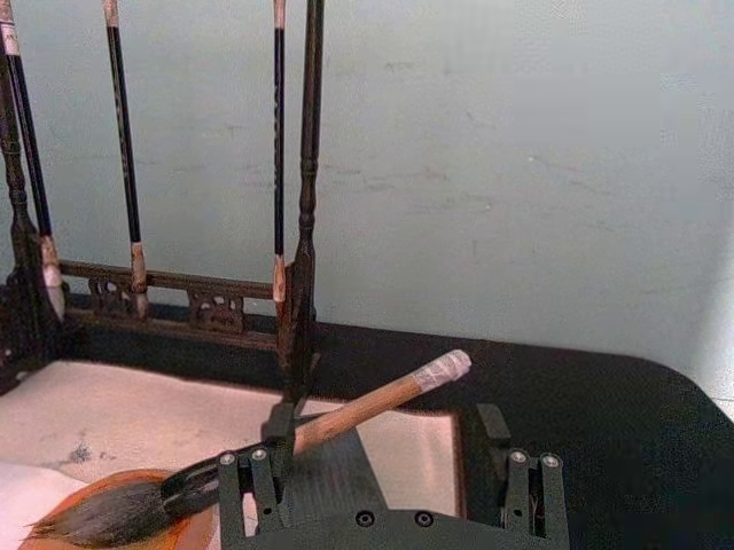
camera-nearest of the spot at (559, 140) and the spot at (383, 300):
The spot at (559, 140).
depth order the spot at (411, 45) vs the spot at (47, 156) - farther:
The spot at (47, 156).
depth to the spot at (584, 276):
0.49 meters.
